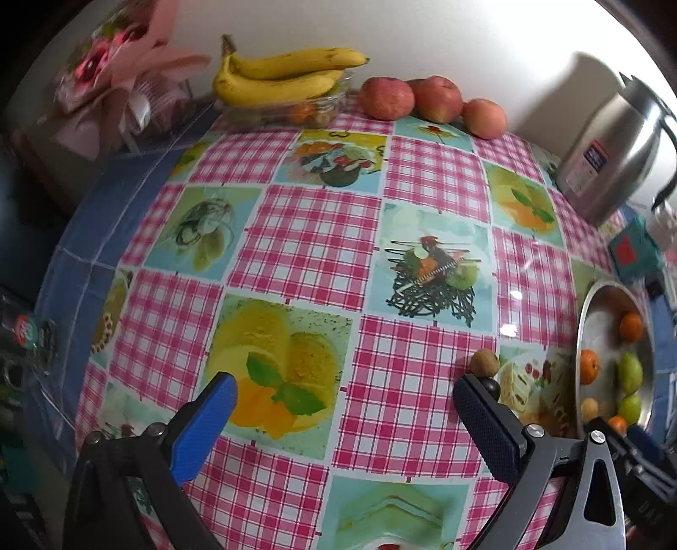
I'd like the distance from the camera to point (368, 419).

17.9 cm

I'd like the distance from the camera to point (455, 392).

10.6 cm

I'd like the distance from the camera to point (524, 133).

31.3 cm

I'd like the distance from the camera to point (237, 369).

19.2 cm

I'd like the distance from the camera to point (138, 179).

28.6 cm

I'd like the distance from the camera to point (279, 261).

22.7 cm

